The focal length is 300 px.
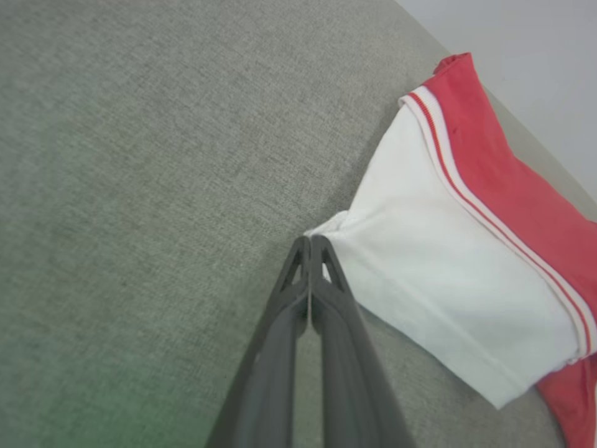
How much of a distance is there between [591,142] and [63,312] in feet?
2.524

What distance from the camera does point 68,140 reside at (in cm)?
9.6

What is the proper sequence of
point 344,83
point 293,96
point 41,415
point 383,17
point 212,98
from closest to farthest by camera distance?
1. point 41,415
2. point 212,98
3. point 293,96
4. point 344,83
5. point 383,17

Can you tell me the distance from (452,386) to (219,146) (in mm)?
146

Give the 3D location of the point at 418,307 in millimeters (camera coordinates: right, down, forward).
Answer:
(53, 37, 130)

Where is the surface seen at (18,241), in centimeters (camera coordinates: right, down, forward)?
(-7.8, 0.5, 8.3)

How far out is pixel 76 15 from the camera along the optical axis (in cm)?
11.3

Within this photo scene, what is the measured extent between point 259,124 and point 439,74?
11.9 centimetres

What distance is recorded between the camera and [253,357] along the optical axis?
63 mm

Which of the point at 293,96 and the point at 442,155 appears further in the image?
the point at 442,155

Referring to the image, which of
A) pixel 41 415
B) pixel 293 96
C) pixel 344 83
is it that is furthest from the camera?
pixel 344 83

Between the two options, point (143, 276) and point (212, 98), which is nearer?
point (143, 276)

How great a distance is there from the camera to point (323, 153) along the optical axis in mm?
141

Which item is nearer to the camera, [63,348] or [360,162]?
[63,348]

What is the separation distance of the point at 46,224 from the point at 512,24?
620 mm

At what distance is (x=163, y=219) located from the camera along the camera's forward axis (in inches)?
3.97

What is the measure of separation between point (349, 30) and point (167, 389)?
223 mm

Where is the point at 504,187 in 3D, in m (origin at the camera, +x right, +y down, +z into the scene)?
(0.135, -0.024, 0.193)

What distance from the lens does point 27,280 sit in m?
0.081

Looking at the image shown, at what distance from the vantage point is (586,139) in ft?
1.711

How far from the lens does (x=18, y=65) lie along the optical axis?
0.097 metres

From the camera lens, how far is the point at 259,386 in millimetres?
57

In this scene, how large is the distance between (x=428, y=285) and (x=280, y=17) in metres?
0.161
